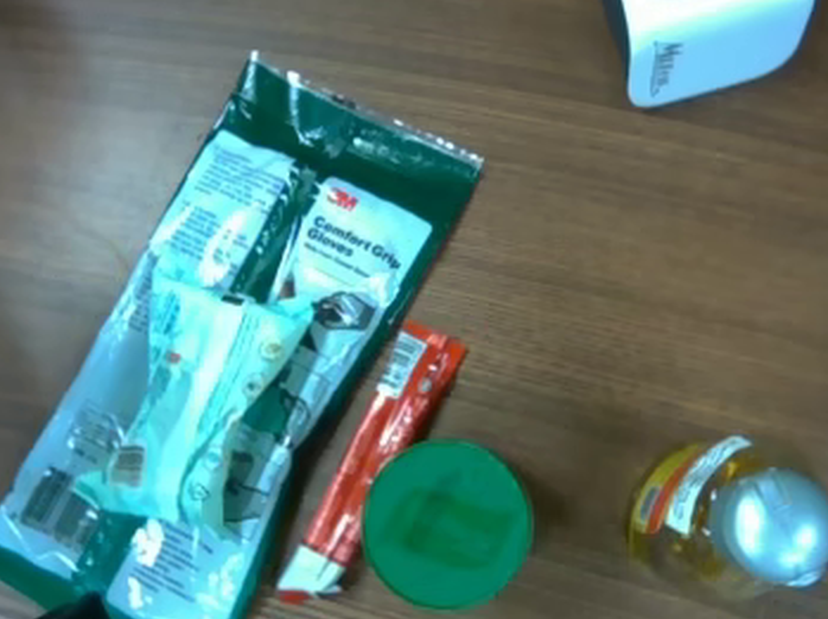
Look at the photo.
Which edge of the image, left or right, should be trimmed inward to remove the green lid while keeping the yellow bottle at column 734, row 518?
Left.
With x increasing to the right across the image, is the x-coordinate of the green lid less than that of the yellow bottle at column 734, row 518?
Yes.
